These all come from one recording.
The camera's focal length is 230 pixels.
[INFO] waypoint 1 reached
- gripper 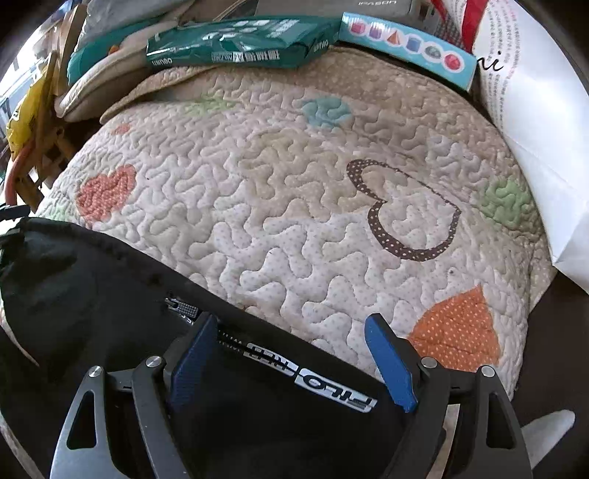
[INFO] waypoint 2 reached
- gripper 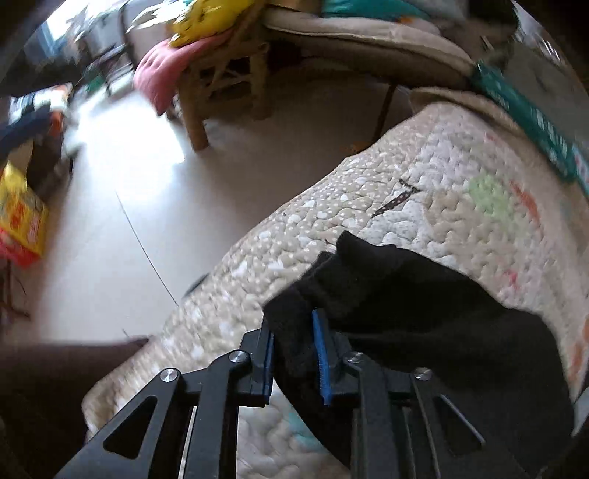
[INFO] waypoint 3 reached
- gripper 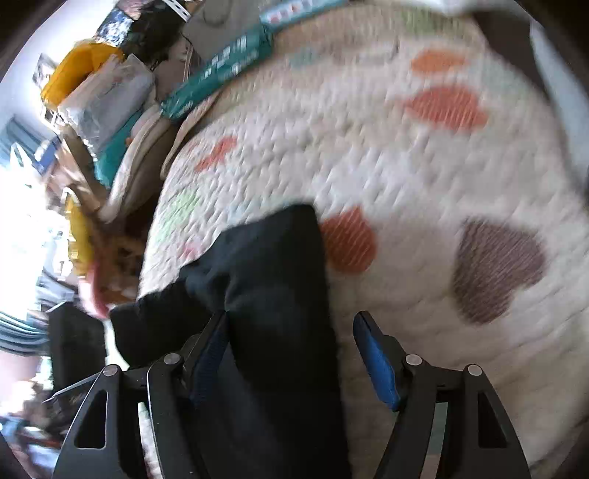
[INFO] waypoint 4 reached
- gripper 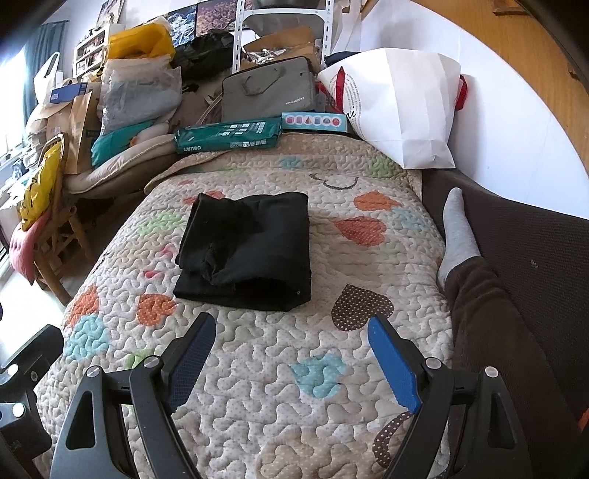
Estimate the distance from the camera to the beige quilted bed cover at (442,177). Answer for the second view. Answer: 186 millimetres
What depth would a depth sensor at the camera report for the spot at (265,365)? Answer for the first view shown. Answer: 108 millimetres
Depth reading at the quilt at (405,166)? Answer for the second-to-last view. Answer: 163 millimetres
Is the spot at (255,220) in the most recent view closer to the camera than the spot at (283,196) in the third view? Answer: No
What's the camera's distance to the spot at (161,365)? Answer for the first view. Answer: 66 millimetres
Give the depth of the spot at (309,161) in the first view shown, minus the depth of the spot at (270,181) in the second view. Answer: -408 millimetres
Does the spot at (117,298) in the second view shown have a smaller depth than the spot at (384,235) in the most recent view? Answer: No
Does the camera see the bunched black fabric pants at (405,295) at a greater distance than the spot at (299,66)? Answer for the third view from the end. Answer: No
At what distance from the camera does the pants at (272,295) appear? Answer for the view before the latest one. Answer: 131 millimetres
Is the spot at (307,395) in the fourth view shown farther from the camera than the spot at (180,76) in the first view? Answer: No
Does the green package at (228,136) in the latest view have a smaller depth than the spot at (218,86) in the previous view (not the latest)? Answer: No
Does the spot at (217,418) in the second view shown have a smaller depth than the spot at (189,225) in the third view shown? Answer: Yes
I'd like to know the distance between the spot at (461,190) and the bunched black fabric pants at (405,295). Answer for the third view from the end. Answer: 153 millimetres
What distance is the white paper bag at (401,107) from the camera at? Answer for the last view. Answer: 408 millimetres
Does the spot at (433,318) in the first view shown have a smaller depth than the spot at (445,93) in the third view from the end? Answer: Yes
